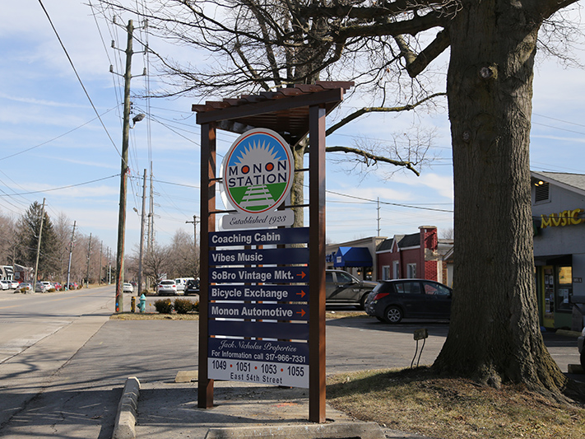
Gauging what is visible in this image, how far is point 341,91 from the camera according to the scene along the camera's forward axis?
18.5 feet

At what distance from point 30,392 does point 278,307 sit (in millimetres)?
4311

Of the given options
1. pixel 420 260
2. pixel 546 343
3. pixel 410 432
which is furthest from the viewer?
pixel 420 260

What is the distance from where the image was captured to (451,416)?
544cm

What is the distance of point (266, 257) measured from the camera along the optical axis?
592cm

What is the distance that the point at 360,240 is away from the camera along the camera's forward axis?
42.7 metres

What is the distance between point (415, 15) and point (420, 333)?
4.72 meters

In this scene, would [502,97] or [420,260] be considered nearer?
[502,97]

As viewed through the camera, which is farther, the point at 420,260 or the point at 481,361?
the point at 420,260

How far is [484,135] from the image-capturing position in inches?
263

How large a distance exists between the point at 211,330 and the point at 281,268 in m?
1.18

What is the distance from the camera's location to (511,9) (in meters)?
6.78

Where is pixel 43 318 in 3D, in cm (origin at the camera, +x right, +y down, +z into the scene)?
(-985, 390, 2061)

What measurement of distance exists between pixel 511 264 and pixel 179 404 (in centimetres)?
432

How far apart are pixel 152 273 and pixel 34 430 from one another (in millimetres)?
54235

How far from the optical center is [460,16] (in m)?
7.14

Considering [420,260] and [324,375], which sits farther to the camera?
[420,260]

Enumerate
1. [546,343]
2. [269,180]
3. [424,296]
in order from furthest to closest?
[424,296] > [546,343] > [269,180]

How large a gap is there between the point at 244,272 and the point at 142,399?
2.24 m

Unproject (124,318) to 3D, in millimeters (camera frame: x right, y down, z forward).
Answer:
(-6573, 3866, 20515)

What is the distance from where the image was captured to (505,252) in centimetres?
642

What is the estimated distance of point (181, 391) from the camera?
23.4 feet

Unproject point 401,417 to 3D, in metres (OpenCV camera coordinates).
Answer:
(1.13, 2.05, 5.51)
